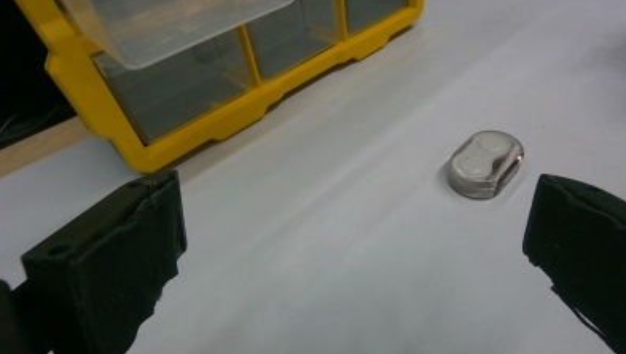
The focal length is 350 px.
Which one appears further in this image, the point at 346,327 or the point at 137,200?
the point at 346,327

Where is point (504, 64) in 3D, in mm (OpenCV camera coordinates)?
(208, -122, 367)

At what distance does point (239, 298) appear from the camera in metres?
0.216

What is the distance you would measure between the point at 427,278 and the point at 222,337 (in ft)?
0.415

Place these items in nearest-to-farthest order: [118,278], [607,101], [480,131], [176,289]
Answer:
[118,278] → [176,289] → [480,131] → [607,101]

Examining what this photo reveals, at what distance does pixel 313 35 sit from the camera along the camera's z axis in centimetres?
36.1

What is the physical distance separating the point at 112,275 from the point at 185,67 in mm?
251

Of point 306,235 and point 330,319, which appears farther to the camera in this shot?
point 306,235

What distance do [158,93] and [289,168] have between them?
119 mm

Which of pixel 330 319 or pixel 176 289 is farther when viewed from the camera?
pixel 176 289

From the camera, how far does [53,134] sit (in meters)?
0.381

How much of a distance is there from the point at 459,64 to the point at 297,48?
18.1 cm

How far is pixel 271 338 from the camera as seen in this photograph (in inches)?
7.76

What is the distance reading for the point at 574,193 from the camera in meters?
0.074

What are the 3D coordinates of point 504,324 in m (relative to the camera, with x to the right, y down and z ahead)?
(0.105, 0.081, 0.187)

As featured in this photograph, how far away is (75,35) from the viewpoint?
0.219 meters

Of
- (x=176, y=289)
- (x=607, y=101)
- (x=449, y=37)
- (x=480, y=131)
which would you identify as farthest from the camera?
(x=449, y=37)

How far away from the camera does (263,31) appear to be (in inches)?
12.46

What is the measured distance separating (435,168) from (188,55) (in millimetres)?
218

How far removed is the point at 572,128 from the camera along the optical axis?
28.6 centimetres

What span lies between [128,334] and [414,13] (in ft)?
1.538

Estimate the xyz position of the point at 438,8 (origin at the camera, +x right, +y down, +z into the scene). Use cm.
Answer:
(18.1, -24.2, 48.7)

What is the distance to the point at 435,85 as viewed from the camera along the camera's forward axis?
1.166 ft
